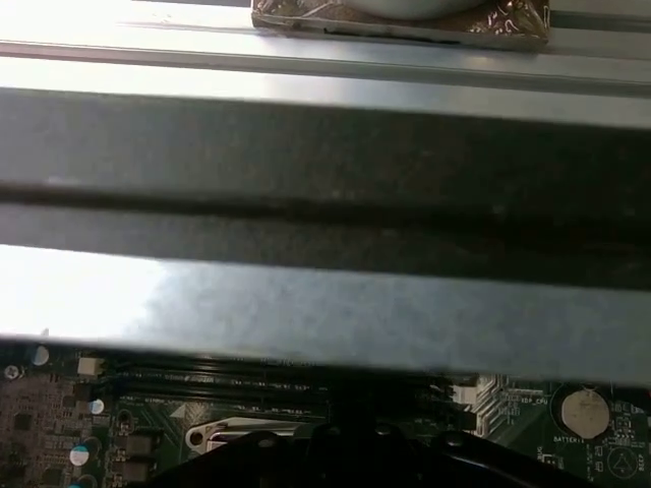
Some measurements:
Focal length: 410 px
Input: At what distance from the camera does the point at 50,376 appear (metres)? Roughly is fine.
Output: Somewhere near 0.17 m.
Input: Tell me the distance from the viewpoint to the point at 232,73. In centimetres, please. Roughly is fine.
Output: Estimated at 22 cm.
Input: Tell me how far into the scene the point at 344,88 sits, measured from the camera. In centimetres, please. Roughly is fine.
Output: The camera is 22 cm from the point at 344,88.
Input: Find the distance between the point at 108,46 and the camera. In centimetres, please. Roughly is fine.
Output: It's roughly 22 cm from the lens.
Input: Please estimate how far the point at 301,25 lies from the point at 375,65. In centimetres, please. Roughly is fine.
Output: Around 5 cm, point to point.
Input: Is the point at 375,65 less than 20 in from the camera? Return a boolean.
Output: True
